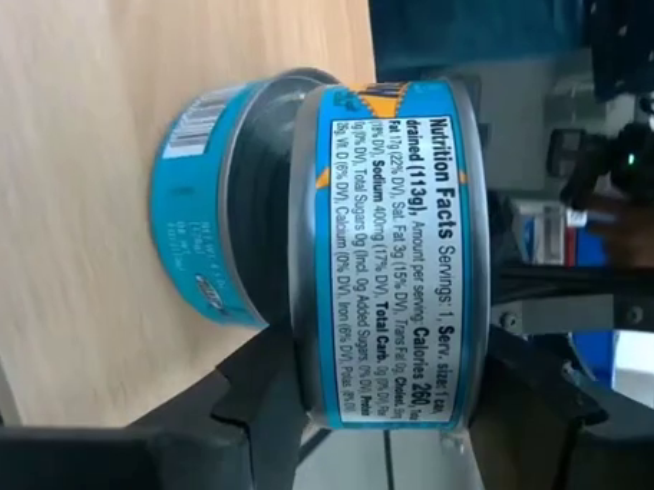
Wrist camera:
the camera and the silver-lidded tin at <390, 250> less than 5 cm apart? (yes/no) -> No
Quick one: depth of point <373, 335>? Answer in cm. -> ~7.9 cm
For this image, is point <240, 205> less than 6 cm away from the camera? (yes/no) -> No
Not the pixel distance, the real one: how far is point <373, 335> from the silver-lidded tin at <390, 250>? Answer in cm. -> ~1.5 cm
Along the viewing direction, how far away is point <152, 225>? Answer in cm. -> ~13.7 cm
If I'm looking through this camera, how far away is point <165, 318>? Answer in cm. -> ~14.4 cm
